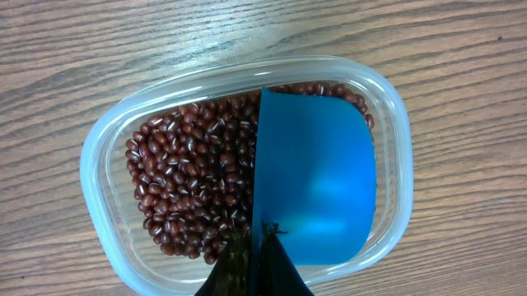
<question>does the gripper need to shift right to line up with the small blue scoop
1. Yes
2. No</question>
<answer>1.</answer>
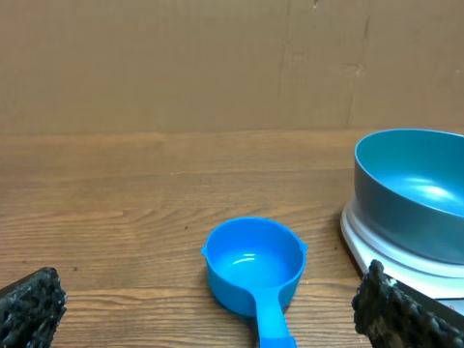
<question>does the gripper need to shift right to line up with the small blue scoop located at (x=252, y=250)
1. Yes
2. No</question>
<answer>1.</answer>
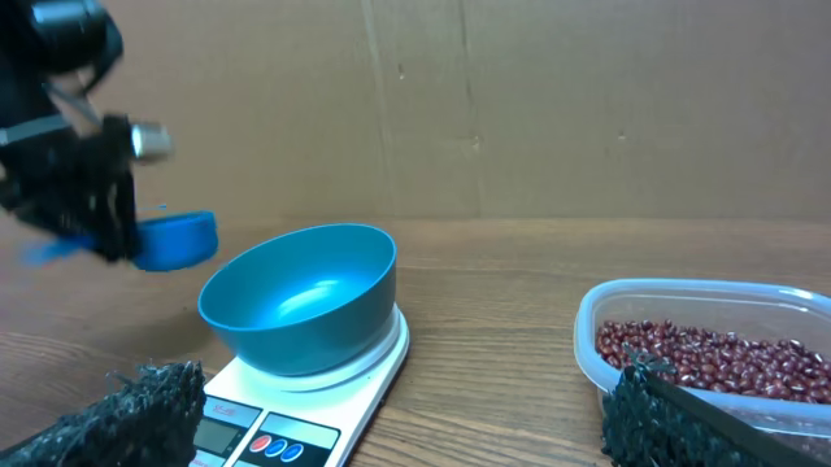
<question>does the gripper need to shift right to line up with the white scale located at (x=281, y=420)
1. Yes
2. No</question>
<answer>2.</answer>
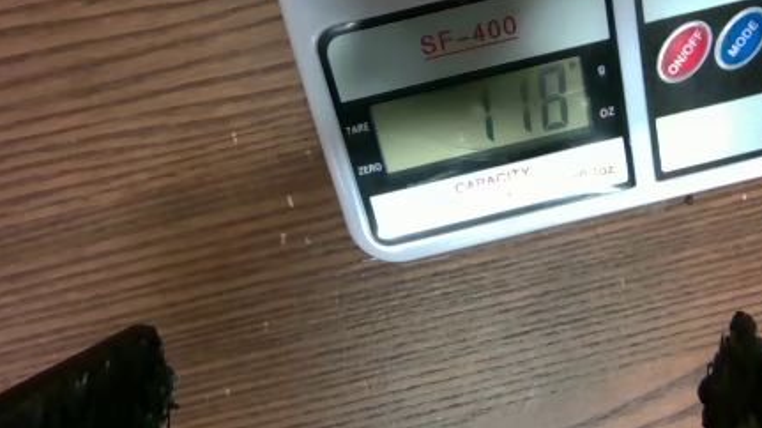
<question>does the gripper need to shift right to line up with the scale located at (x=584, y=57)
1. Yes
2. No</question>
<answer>1.</answer>
